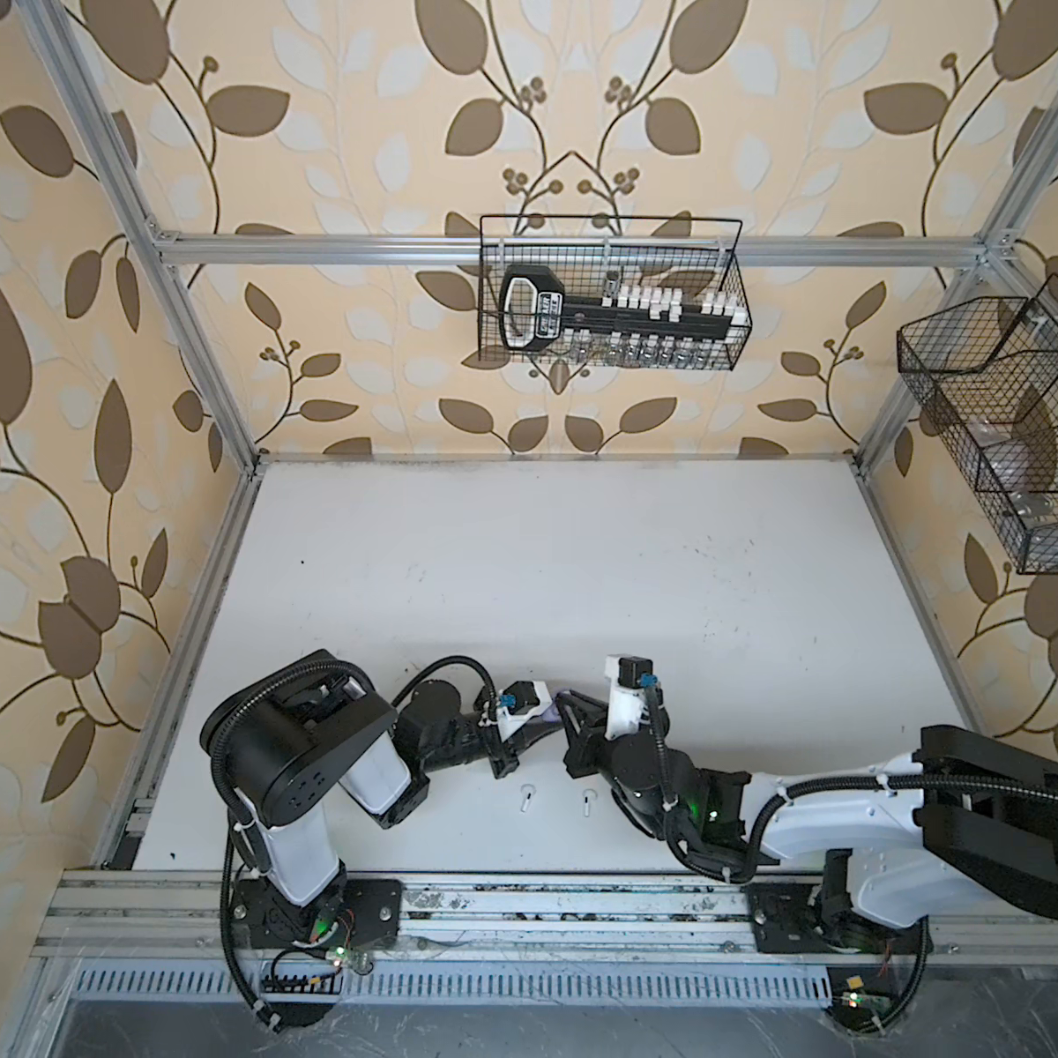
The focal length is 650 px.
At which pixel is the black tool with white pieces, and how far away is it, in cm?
(537, 309), 84.7 cm
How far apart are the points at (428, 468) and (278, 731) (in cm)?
77.1
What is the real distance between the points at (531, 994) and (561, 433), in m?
0.861
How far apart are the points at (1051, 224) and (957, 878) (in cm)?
85.8
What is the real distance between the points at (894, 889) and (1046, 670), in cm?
46.6
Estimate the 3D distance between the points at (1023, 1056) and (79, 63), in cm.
152.0
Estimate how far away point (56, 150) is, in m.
0.795
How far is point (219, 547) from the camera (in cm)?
116.0
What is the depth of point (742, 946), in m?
0.737
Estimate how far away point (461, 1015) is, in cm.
69.7
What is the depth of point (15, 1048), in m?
0.686
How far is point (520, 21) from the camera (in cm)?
74.3
